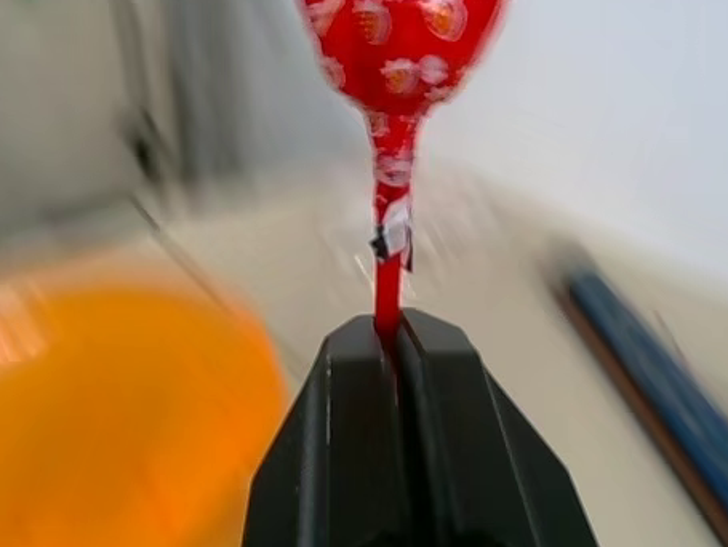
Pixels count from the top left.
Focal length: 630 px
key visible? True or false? false
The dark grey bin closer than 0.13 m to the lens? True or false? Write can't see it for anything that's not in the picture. can't see it
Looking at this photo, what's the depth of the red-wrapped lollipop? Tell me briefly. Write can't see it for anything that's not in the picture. The estimated depth of the red-wrapped lollipop from the camera is 0.084 m.
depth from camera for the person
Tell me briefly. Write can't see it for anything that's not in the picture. can't see it
